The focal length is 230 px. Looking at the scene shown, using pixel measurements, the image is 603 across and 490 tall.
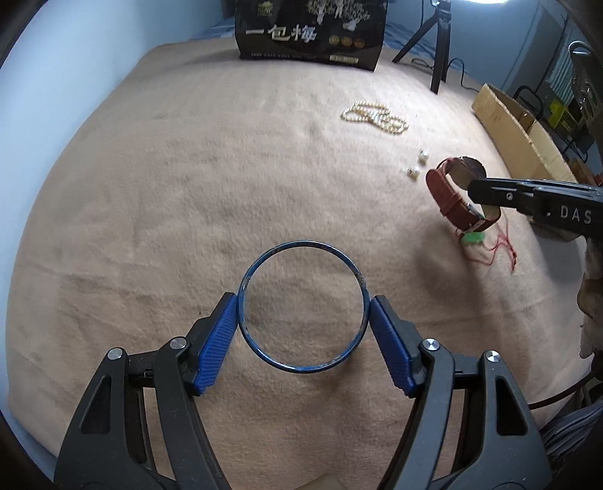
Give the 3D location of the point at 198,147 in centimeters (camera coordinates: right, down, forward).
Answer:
(-9.5, -8.3, 18.6)

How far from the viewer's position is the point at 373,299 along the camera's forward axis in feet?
0.37

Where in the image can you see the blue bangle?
[303, 307]

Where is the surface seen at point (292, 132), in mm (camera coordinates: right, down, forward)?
(-9, -98, 201)

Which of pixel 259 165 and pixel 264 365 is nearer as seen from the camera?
pixel 264 365

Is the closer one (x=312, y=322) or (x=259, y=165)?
(x=312, y=322)

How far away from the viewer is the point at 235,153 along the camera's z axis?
0.603ft

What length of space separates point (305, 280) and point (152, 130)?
228 mm

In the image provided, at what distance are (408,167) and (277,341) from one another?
0.18m

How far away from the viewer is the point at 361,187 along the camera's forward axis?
0.574 ft

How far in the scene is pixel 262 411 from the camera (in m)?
0.10

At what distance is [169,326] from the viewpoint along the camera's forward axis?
119 mm

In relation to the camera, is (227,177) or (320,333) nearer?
(320,333)

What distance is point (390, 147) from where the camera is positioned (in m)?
0.20

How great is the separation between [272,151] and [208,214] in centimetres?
7.7

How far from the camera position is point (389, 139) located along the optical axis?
20.8 centimetres

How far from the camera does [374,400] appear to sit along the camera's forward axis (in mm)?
109

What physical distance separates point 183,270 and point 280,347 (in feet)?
0.26
